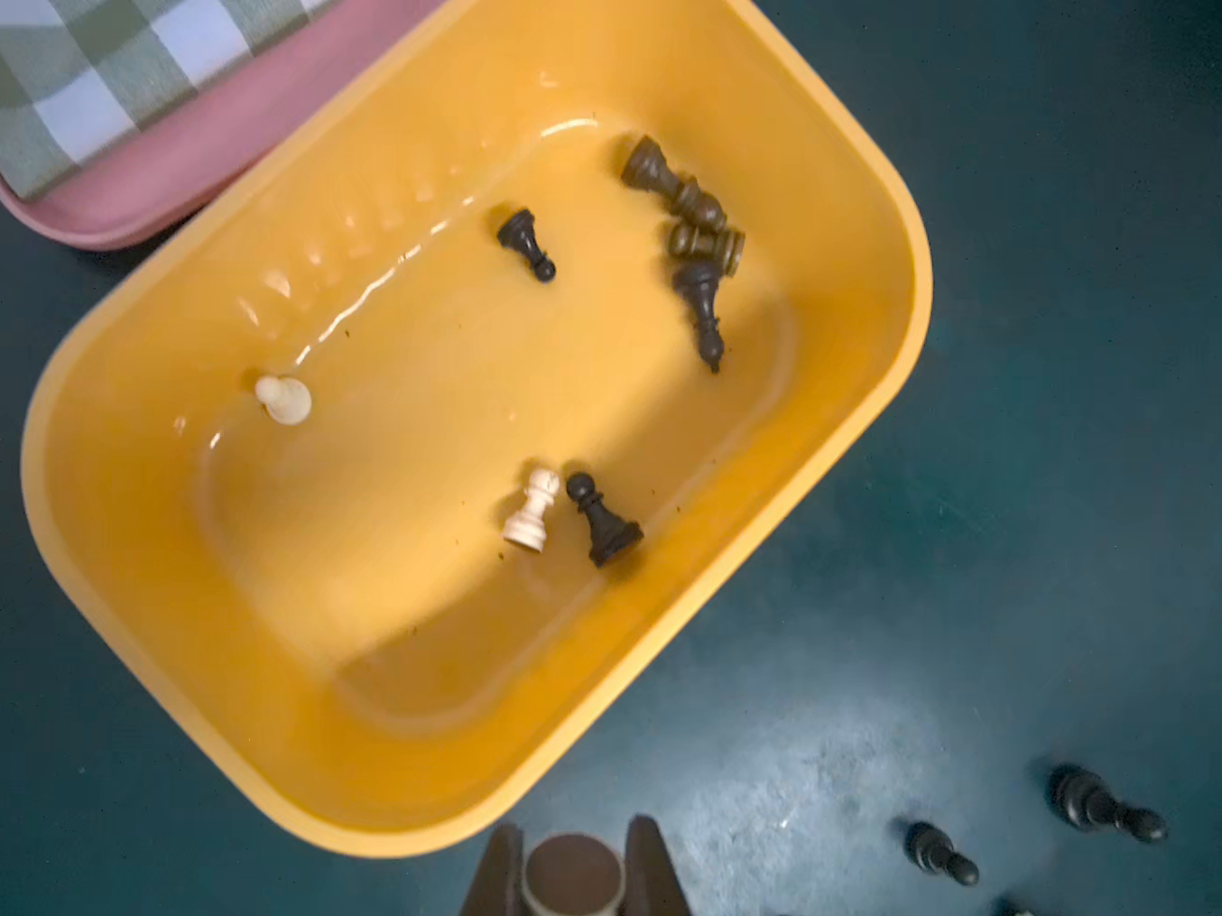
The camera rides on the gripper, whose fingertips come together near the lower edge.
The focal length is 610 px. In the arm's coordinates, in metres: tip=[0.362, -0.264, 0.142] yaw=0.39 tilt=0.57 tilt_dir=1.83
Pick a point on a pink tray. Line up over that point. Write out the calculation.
Pink tray: at (168, 167)
Spot straight below the gripper: (567, 871)
Offset right in the picture ≈ -0.135 m
Offset up in the picture ≈ 0.186 m
Picture right, in the arm's axes = (cos(yaw), sin(yaw)) = (cos(0.39), sin(0.39)) = (0.925, 0.380)
Picture up, in the arm's axes = (-sin(yaw), cos(yaw)) = (-0.380, 0.925)
Move = offset right * picture right + offset up * picture up = -0.135 * (0.925, 0.380) + 0.186 * (-0.380, 0.925) = (-0.196, 0.121) m
Target = tip + move = (0.362, -0.264) + (-0.196, 0.121) = (0.166, -0.143) m
Length of the move = sqrt((-0.196)^2 + 0.121^2) = 0.230 m
Lined up before the move (within 0.02 m)? 0.230 >= 0.02, so no
